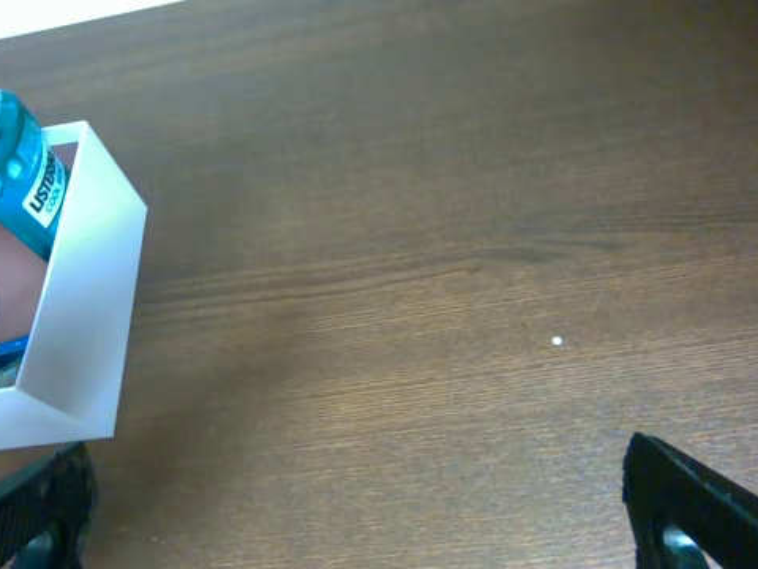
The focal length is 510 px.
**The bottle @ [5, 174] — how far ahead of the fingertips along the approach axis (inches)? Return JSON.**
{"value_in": 8.5}

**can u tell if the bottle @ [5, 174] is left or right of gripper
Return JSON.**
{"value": "left"}

